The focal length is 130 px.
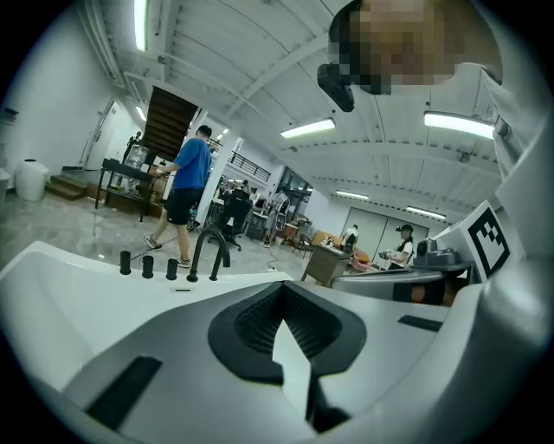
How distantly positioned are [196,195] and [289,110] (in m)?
2.191

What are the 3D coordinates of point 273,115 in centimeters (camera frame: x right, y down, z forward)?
(-7.3, -209.9, 228.5)

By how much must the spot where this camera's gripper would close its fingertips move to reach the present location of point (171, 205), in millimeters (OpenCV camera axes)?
(-1067, -172, 988)

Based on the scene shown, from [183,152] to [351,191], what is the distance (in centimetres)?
473.5

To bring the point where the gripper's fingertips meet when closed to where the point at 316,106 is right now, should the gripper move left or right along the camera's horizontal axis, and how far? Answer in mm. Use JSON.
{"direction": "right", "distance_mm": 619}

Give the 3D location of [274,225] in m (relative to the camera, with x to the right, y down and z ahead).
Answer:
(-0.072, 0.218, 3.500)

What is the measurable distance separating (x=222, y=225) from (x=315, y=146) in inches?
107.23

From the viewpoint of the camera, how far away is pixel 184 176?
1090mm

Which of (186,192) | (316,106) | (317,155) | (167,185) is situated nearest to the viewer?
(186,192)

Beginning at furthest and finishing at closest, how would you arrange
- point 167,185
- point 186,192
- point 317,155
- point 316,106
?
point 317,155 > point 167,185 > point 316,106 > point 186,192

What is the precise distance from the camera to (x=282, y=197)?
135.69 inches

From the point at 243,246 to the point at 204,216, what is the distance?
1132 mm

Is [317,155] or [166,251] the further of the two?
[317,155]

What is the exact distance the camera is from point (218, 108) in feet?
7.368

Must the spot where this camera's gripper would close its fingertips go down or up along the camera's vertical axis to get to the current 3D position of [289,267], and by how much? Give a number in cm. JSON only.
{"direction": "down", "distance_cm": 100.4}

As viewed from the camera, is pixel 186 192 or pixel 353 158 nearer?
pixel 186 192

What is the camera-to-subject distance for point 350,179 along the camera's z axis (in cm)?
360.5

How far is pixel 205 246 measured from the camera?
6.655 ft

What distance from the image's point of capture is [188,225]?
224.9cm

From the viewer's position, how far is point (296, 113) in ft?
6.598

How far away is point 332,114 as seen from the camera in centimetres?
172.0

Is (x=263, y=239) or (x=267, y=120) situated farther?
(x=263, y=239)

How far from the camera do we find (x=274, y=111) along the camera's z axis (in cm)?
214.4

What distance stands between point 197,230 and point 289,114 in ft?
9.835

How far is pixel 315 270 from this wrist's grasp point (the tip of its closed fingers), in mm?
2155

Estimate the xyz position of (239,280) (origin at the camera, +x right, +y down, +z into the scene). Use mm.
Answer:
(-208, 342, 656)

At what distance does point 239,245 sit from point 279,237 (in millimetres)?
1998
